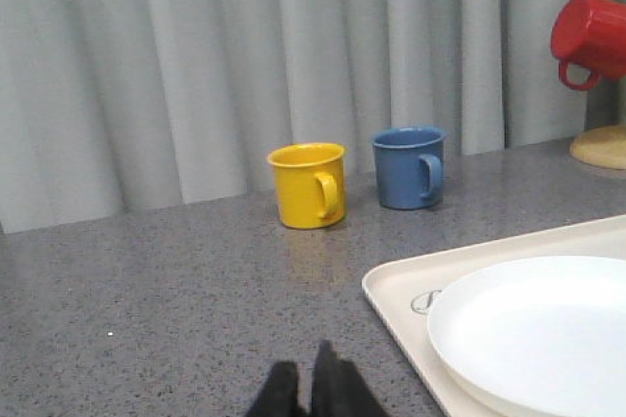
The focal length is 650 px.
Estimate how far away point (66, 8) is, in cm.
65.2
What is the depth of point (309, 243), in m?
0.601
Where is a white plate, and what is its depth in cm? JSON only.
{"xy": [587, 347], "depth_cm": 39.2}
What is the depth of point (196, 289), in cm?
53.7
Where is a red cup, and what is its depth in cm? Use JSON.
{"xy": [601, 34], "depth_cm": 63.8}
